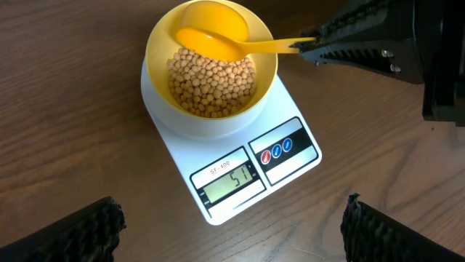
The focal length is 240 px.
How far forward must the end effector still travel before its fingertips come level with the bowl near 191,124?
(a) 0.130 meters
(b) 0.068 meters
a
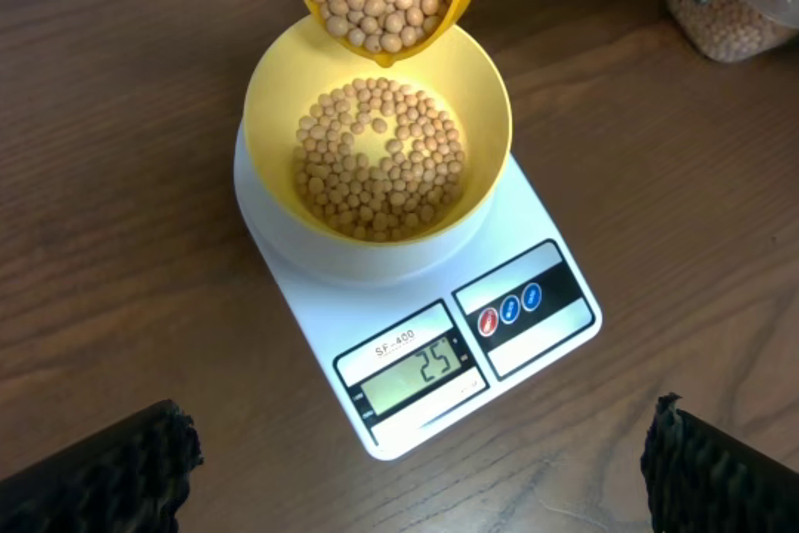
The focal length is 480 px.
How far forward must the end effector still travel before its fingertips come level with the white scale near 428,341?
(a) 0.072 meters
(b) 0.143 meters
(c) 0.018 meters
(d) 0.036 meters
b
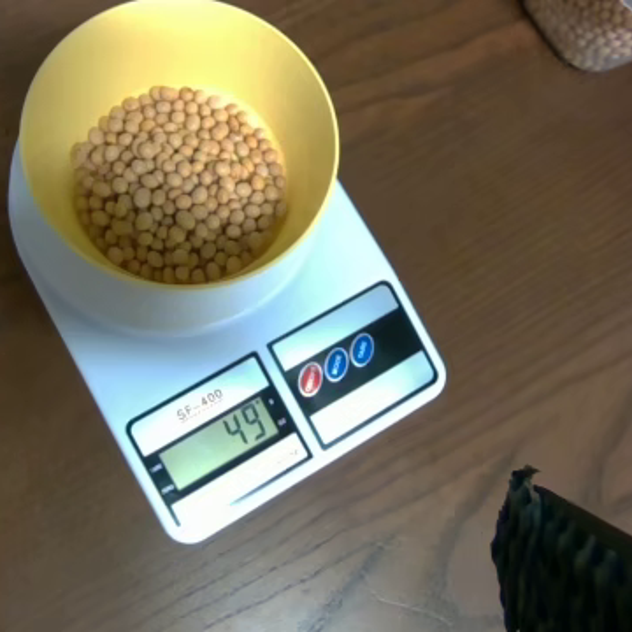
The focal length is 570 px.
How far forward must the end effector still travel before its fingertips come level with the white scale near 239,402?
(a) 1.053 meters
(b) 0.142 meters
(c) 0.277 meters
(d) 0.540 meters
b
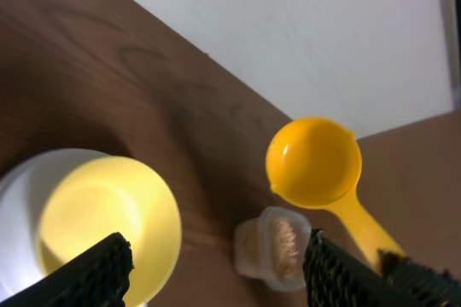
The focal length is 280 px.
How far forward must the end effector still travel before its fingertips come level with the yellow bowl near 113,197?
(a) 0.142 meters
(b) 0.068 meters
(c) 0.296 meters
a
